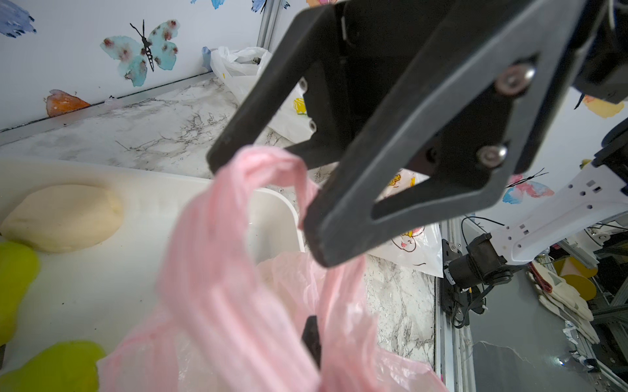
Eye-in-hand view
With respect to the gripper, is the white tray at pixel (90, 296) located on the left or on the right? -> Pretty sure it's left.
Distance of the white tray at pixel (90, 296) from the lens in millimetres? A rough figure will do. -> The white tray at pixel (90, 296) sits about 244 millimetres away.
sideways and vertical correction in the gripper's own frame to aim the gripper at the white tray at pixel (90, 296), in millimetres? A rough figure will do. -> The in-plane displacement from the gripper axis to the white tray at pixel (90, 296) amounts to 252 millimetres left and 112 millimetres down.
